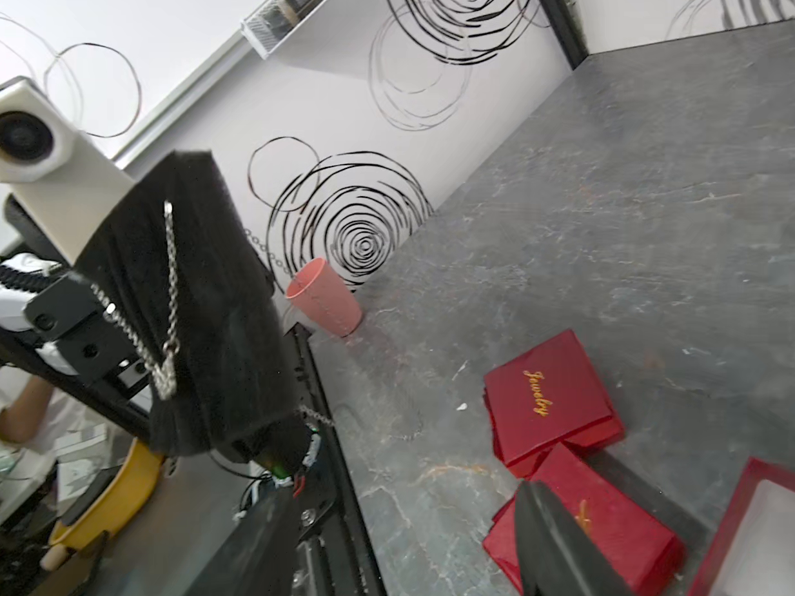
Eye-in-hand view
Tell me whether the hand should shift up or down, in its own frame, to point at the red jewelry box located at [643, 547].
down
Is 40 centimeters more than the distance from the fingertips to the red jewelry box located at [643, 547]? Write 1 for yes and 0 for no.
1
